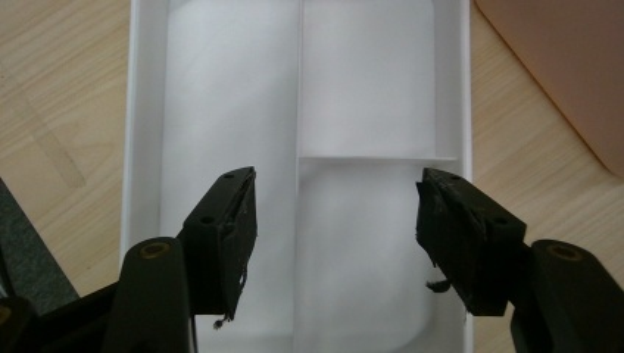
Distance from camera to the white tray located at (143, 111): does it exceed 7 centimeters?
Yes.
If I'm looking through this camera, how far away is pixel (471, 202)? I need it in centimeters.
About 8.2 centimeters.
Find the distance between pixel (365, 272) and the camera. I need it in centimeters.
About 17.0 centimeters.
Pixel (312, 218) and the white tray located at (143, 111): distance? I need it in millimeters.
About 101 millimeters.
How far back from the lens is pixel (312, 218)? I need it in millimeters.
About 171 millimeters.
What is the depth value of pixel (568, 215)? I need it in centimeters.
About 17.2 centimeters.
